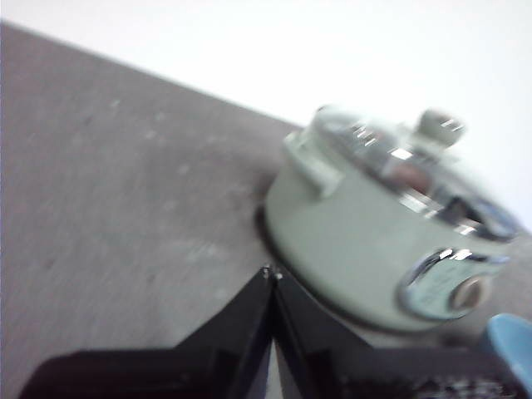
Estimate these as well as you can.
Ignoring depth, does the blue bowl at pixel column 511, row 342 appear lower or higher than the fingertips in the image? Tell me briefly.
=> In the image, the blue bowl at pixel column 511, row 342 appears lower than the fingertips.
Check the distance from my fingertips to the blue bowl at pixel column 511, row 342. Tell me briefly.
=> Around 15.0 inches, I'd say.
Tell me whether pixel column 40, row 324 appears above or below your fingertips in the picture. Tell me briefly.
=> Pixel column 40, row 324 appears below the fingertips in the picture.
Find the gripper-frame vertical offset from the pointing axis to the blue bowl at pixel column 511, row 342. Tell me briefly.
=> Move the gripper 8.1 inches down.
